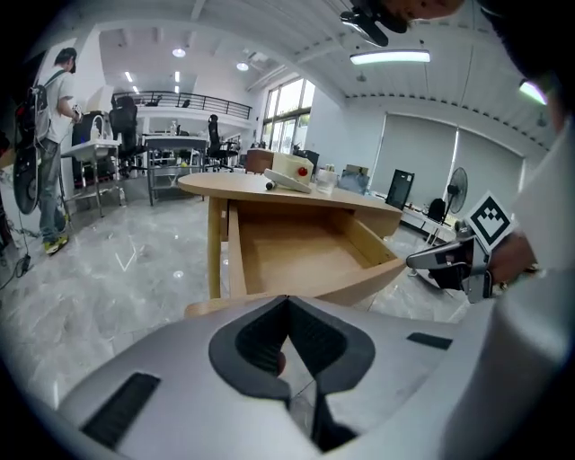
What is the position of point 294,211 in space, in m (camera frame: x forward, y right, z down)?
(0.435, 0.024, -0.061)

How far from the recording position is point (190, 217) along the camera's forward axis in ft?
3.63

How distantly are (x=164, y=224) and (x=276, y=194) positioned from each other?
3.935ft

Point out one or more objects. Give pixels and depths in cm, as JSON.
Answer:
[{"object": "drawer", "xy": [296, 256], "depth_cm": 28.5}, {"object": "small box", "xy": [289, 168], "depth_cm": 40.7}]

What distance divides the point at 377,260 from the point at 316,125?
479.3 centimetres

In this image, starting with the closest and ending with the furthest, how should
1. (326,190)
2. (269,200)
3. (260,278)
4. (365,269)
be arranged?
(260,278) → (269,200) → (365,269) → (326,190)

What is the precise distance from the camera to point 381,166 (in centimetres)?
282.2

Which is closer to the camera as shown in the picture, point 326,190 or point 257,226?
point 257,226

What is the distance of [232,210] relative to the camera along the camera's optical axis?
25.3cm

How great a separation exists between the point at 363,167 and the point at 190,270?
3804 mm

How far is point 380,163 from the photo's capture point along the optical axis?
9.263 ft

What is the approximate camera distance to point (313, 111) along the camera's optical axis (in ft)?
11.73

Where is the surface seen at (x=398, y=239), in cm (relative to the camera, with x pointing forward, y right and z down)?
(161.5, 157.8, 12.7)

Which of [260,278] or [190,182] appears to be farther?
[190,182]

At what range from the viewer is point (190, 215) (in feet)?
3.81

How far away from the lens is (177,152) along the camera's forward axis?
51.75 inches

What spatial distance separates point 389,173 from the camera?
2.74 m

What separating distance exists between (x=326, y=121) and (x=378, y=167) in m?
2.07
